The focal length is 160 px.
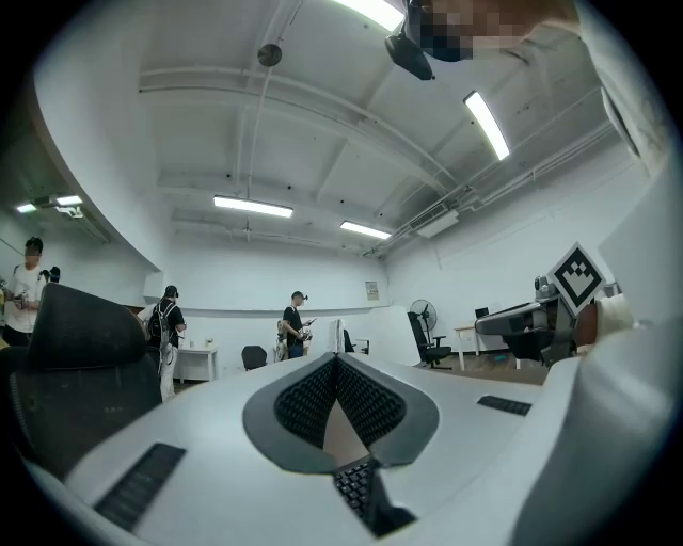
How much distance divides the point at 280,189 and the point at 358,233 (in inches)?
92.64

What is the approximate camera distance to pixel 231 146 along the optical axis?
1744 millimetres

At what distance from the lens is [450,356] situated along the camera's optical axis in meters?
3.095

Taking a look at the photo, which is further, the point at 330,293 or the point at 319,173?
the point at 330,293

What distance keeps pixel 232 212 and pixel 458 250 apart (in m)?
5.225

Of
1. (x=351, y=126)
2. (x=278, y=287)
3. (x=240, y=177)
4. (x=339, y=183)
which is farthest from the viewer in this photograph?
(x=278, y=287)

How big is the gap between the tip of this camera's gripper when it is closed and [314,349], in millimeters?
4028

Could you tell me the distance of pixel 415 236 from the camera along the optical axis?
4450 mm

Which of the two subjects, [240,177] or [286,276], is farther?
[286,276]

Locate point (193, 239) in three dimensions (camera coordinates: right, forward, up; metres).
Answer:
(-3.332, 2.895, 0.766)

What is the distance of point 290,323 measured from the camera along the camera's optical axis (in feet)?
8.588

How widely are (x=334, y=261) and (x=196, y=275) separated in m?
3.460

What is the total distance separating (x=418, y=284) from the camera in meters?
4.301

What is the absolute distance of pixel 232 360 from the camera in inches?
108.15

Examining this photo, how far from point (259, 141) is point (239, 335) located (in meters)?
3.604

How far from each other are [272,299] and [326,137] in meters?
3.341

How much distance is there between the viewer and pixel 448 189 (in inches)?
110.95

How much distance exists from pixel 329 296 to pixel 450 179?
407.0 centimetres

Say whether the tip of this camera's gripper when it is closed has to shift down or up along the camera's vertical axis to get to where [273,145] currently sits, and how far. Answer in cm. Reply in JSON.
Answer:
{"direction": "up", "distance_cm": 196.3}

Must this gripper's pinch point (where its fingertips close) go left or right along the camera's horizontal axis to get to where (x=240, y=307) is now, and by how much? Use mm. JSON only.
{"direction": "left", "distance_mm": 2158}

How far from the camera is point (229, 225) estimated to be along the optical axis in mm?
2991

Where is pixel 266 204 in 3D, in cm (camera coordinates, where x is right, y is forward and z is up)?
(-113.2, 225.2, 106.3)

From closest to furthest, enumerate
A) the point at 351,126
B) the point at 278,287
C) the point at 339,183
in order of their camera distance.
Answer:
the point at 351,126
the point at 339,183
the point at 278,287

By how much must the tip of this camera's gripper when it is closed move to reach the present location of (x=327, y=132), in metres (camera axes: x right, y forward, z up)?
(-0.190, 1.791, 2.097)

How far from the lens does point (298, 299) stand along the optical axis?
2.921 metres

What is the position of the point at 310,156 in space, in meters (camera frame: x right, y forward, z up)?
(-0.474, 2.232, 1.878)

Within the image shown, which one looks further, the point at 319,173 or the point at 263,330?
the point at 263,330
